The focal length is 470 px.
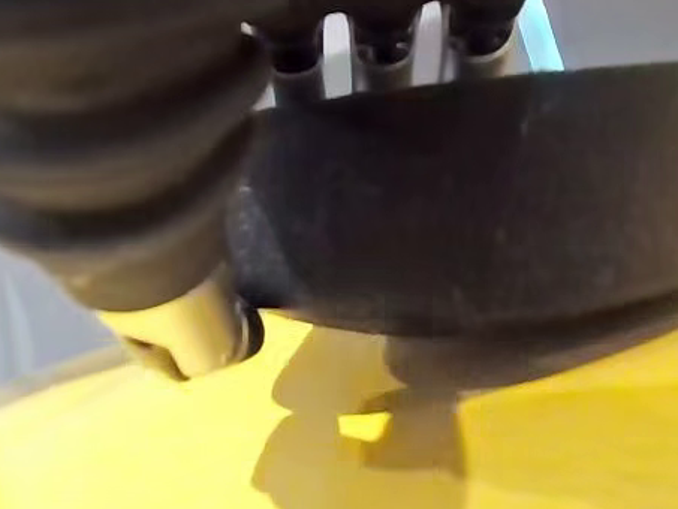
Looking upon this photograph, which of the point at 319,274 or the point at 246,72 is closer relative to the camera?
the point at 246,72

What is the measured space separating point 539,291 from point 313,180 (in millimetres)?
55

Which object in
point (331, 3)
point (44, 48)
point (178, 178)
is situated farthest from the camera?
point (331, 3)

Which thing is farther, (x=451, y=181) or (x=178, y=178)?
(x=451, y=181)

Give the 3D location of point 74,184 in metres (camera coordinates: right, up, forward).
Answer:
(-0.034, 0.009, 0.059)

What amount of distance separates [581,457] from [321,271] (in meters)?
0.056

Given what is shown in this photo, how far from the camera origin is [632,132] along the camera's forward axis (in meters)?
0.096

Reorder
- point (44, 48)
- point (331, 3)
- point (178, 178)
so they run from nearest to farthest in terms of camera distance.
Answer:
point (44, 48), point (178, 178), point (331, 3)

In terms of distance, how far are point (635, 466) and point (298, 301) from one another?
6.5 cm

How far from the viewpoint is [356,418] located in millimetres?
129

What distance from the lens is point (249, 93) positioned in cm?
7.0

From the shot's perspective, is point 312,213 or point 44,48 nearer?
point 44,48

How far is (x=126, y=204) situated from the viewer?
0.066m

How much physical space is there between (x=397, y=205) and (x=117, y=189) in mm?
53

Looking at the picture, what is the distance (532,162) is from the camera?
0.308 feet

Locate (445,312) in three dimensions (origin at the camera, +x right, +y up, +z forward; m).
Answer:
(0.022, -0.012, 0.100)

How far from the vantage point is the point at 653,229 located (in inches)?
4.32

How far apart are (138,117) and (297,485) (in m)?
0.090

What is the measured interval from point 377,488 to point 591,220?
74 millimetres

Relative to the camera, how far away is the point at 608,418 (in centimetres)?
8.7

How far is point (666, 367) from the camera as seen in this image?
9.6cm

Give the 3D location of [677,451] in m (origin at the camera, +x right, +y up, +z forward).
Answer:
(0.050, -0.029, 0.074)

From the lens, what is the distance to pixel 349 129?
0.302 ft
